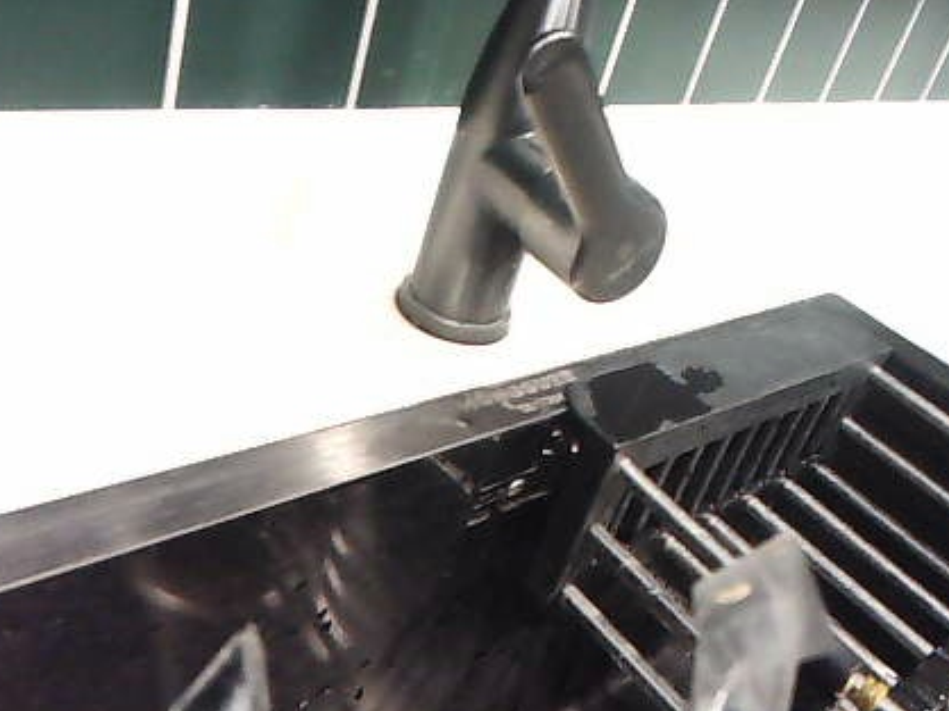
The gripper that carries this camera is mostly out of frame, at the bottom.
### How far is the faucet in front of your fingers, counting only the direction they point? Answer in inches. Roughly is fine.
About 10 inches

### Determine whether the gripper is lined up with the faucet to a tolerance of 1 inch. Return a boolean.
False

